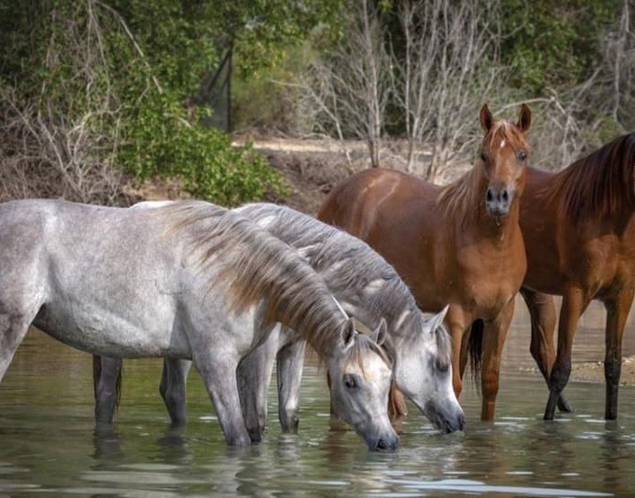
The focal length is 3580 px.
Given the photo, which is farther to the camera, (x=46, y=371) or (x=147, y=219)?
(x=46, y=371)

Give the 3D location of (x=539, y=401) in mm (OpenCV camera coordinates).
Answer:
(1518, 1044, 24444)

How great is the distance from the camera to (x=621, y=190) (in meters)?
22.7

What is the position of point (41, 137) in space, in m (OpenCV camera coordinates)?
(-3.38, -1.37, 43.93)

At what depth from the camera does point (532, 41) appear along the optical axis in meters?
54.9

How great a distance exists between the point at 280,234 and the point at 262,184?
2452 centimetres

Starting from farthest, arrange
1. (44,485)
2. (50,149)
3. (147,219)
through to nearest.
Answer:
(50,149) → (147,219) → (44,485)

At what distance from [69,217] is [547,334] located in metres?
6.74

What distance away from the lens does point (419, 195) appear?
23.8 meters

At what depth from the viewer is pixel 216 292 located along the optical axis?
18.6 meters

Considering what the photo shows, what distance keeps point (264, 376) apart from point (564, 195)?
13.8ft

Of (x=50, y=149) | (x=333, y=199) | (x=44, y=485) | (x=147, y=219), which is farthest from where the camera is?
(x=50, y=149)

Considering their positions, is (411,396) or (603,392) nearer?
(411,396)

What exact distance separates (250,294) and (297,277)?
0.29 metres

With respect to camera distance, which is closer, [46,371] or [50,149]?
[46,371]

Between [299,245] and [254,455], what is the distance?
170cm

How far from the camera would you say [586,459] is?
61.0 feet

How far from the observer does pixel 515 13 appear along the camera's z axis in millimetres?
54731

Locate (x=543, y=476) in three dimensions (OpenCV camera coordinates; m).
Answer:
(1.09, 1.10, 17.31)

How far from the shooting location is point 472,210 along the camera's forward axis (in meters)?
22.0

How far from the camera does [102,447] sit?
1887cm

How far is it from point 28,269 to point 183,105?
32186mm

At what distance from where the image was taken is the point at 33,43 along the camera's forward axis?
4330 centimetres
